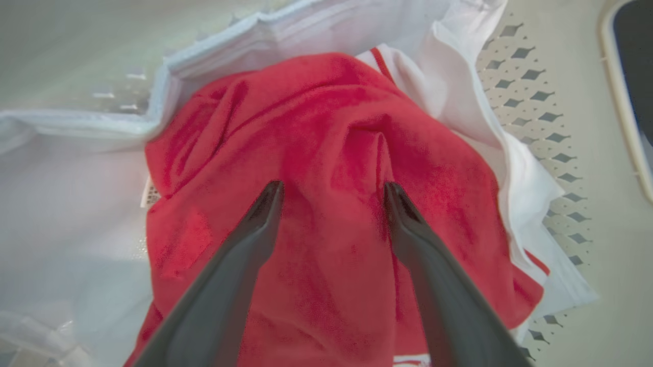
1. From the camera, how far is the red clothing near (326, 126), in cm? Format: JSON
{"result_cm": 9.9}
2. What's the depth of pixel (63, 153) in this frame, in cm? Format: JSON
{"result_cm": 7.7}
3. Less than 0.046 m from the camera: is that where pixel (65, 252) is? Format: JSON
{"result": false}
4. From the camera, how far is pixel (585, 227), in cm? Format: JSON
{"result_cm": 13.7}
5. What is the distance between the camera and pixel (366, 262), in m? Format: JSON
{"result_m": 0.095}
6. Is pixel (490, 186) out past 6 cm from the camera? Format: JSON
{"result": true}
